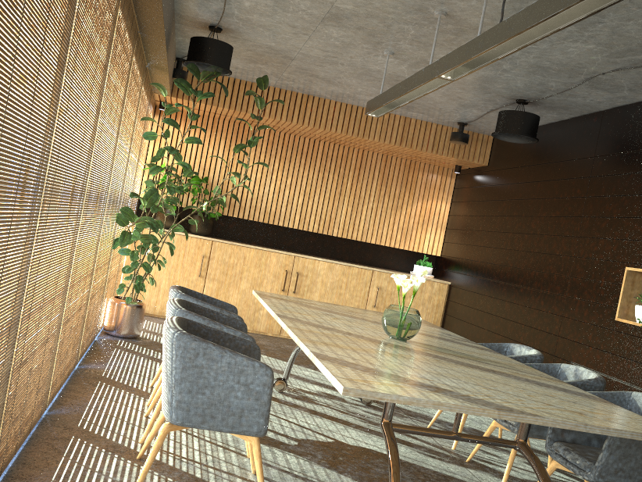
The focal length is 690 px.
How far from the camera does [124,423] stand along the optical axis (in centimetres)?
486

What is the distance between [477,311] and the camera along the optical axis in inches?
381

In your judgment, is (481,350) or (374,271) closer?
(481,350)

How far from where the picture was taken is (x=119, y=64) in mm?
5294

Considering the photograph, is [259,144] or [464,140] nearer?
[464,140]

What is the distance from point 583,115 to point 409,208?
12.1 feet

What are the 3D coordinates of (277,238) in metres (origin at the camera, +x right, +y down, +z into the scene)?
(-0.69, -0.04, 11.02)

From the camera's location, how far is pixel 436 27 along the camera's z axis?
5.94 m

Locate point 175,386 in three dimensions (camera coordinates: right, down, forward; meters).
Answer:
(-0.78, 0.78, 3.69)

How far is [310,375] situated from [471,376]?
403cm

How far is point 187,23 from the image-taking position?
719cm

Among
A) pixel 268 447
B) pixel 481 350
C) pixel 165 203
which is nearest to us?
pixel 268 447

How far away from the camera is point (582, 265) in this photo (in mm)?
7456

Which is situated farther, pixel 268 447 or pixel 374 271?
pixel 374 271

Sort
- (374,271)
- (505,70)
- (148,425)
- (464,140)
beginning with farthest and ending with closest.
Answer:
(374,271), (464,140), (505,70), (148,425)

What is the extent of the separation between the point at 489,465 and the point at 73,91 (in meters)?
4.27

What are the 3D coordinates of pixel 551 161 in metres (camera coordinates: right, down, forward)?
(2.78, -0.96, 8.49)

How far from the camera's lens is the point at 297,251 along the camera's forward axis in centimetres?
1109

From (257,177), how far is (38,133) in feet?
25.4

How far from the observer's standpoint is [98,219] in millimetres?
5757

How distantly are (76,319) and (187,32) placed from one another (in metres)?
3.58

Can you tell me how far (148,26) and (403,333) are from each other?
338 centimetres

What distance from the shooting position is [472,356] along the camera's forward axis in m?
5.01
